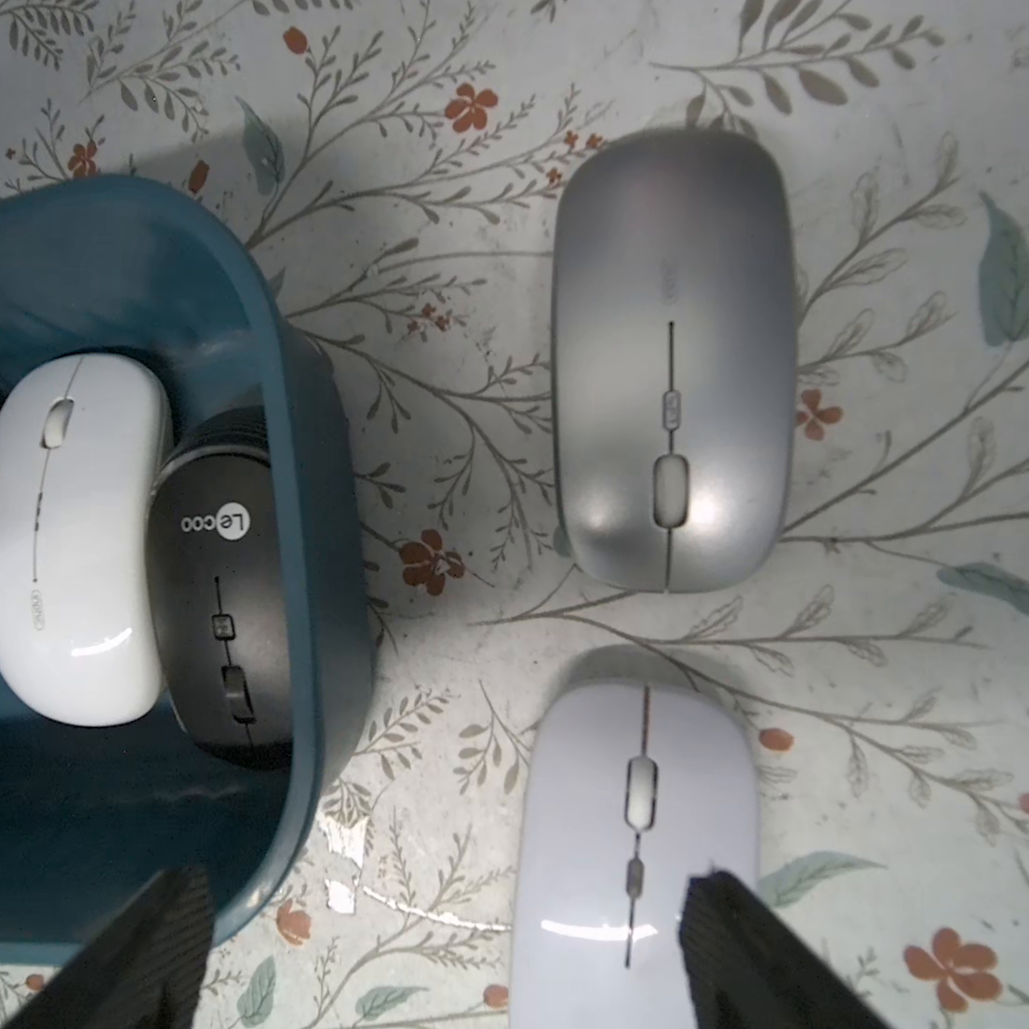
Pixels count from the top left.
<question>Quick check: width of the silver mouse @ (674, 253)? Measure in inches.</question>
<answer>about 2.2 inches</answer>
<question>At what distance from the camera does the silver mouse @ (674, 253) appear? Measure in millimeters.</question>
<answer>about 148 millimeters</answer>
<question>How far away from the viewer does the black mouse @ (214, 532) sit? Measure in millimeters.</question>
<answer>about 166 millimeters</answer>
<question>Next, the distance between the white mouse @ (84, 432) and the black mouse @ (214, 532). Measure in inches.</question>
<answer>about 2.2 inches</answer>
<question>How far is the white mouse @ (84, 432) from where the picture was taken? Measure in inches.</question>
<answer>about 7.2 inches</answer>
